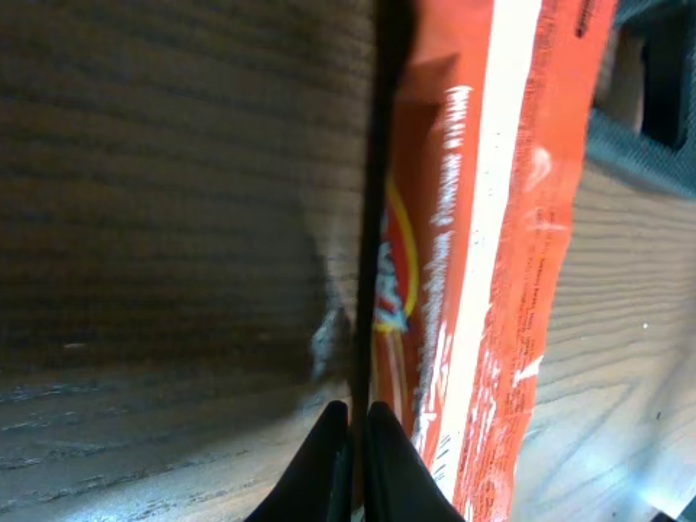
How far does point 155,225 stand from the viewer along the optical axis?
69 millimetres

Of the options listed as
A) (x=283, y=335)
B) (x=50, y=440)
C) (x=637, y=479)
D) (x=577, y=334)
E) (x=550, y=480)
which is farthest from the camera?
(x=637, y=479)

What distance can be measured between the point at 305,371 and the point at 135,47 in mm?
65

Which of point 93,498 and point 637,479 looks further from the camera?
point 637,479

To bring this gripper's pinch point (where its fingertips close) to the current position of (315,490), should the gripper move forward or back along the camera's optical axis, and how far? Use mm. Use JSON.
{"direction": "back", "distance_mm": 34}

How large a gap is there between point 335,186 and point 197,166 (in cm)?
2.6

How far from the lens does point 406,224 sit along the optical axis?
8.4cm

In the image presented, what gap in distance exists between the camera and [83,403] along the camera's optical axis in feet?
0.23

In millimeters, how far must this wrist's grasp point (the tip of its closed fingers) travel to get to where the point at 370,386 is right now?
12

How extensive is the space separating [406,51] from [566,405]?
173 mm

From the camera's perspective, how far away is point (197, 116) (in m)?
0.07

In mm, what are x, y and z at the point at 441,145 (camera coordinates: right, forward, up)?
(15, 77, 19)

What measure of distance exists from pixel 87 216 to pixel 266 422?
0.176ft

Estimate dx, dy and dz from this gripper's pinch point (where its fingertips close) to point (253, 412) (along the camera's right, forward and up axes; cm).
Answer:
(-1.9, -0.3, 0.4)

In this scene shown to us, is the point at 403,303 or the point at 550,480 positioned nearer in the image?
the point at 403,303

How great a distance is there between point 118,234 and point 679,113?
0.14m

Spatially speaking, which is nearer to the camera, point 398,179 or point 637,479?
point 398,179

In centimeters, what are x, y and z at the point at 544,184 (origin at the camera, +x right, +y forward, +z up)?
(4.0, 9.5, 1.5)

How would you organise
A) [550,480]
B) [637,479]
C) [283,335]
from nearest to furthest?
[283,335] < [550,480] < [637,479]

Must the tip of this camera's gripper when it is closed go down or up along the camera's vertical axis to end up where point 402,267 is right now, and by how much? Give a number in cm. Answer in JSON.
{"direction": "up", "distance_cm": 3.3}

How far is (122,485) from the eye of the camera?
0.08 meters

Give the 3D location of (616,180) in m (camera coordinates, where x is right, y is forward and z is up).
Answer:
(0.094, 0.163, 0.028)

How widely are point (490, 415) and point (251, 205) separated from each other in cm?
7.2

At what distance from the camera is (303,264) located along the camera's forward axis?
8.9 cm

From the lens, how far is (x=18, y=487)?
0.07 meters

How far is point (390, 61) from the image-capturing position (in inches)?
3.40

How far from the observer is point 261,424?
0.10m
